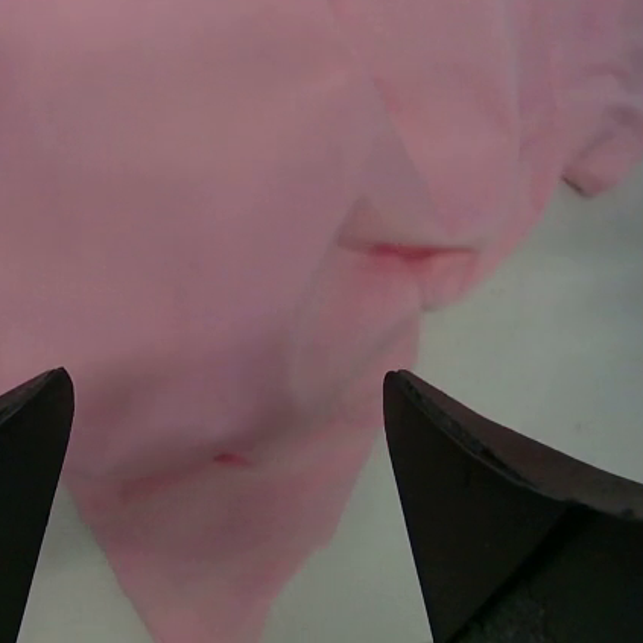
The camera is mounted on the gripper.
**Question:** Along the tool's pointing axis, how far past the tip is the pink cloth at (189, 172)? Answer in centimeters.
**Answer:** 14.1 cm

**Question:** So is the pink cloth left of the fingers, or right of them?
**Answer:** Left

